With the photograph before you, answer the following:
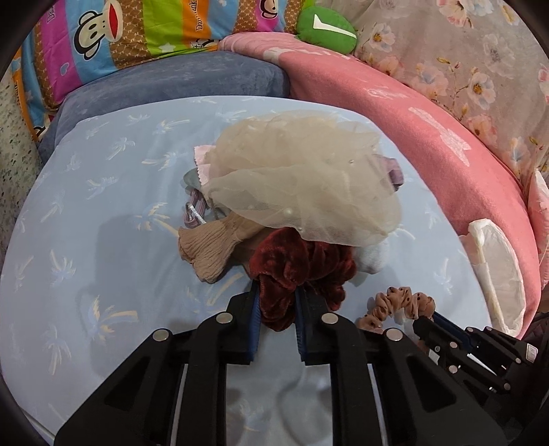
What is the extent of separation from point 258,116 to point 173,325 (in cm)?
29.7

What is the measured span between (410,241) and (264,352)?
19.6 centimetres

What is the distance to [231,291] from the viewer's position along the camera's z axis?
14.8 cm

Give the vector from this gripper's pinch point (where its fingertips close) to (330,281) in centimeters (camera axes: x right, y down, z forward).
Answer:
(3.3, 0.2, 0.0)

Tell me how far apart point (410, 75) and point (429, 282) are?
1102 millimetres

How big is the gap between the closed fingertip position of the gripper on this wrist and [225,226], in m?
0.051

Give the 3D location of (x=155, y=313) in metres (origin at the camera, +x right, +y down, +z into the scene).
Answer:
(-0.091, 0.065, 0.125)

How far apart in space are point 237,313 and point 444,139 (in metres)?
0.554

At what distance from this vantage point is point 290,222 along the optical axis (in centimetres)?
11.2

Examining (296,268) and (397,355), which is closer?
(397,355)

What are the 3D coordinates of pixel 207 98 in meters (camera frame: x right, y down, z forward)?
(-0.131, -0.227, 0.318)

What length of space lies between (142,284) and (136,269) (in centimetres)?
1.4

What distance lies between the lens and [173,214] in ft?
0.571

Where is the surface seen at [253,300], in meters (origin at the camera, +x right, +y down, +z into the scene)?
(-0.012, 0.035, 0.093)

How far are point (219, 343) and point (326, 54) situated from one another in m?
0.936

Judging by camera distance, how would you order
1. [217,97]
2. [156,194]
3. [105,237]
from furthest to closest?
[217,97], [156,194], [105,237]

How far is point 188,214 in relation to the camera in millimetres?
170

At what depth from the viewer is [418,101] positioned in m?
0.551

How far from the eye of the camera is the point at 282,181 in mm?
113

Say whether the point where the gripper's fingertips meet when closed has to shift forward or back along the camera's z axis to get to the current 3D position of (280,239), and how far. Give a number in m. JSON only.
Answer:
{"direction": "back", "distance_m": 0.020}

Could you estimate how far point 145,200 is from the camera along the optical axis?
17.6 cm

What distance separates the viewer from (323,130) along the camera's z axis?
14.2 centimetres

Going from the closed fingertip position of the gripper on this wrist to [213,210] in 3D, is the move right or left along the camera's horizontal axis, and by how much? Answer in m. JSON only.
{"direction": "left", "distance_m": 0.052}

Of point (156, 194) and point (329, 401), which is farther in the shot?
point (156, 194)

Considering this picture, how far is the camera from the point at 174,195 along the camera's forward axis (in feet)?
0.609

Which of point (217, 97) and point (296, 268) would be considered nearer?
point (296, 268)

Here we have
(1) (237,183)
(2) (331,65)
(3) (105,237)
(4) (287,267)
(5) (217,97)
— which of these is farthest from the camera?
(2) (331,65)
